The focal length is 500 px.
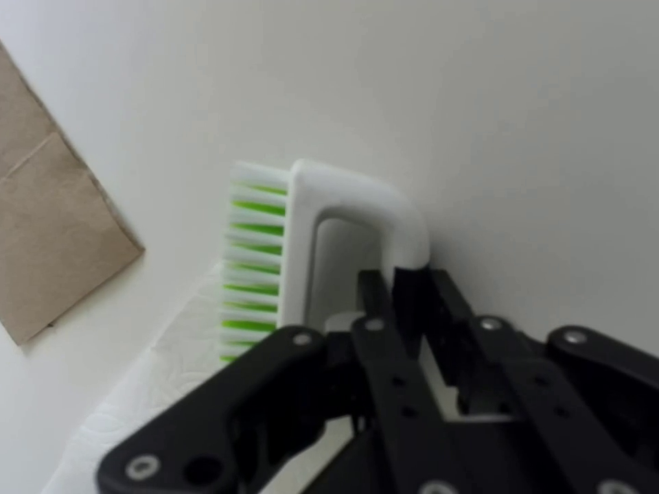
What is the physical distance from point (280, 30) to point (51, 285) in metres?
0.16

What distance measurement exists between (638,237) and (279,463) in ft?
0.40

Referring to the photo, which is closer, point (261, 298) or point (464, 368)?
point (464, 368)

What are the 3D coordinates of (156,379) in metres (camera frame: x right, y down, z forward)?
(-0.079, 0.061, 0.227)

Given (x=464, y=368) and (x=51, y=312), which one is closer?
(x=464, y=368)

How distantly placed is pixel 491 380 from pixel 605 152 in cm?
8.2

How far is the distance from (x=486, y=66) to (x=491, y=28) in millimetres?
10

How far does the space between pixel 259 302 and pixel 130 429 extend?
11.5cm

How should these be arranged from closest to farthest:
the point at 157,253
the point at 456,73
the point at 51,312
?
the point at 456,73
the point at 157,253
the point at 51,312

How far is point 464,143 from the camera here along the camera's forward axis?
0.16 m

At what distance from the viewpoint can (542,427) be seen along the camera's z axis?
0.09m

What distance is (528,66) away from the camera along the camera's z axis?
0.15 m

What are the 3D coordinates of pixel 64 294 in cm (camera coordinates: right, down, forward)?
(-12.6, 2.3, 23.5)

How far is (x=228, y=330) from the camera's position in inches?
7.15

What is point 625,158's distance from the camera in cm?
14.6

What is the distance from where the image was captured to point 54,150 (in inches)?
8.28

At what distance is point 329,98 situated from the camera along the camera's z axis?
16.7 cm

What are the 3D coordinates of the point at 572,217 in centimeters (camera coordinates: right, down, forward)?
(7.3, -0.9, 15.5)

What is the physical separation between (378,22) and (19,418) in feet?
0.92

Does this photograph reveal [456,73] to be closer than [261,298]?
Yes

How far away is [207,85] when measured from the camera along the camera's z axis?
0.18 m

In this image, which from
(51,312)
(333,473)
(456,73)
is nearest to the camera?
(333,473)

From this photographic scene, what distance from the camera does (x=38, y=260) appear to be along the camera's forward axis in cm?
23.4
